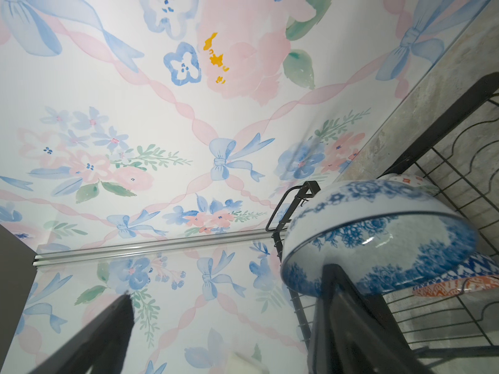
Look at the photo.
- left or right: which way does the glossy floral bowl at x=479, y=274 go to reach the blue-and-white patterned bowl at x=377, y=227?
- Left.
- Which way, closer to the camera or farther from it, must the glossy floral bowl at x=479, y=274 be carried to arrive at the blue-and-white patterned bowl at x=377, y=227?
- Closer.
